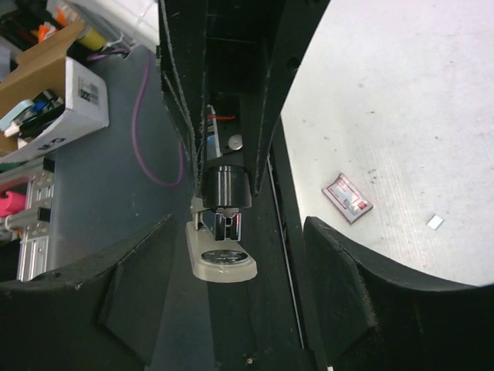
The stapler @ [223, 248] sits 4.0 cm from the gripper's fingertips.
The left-right offset of the small red-and-white box @ [346, 198] with respect to the end effector is 14.9 cm to the right.
The forward distance from the fingertips along the gripper's axis to the small red-and-white box @ [346, 198] is 18.7 cm.
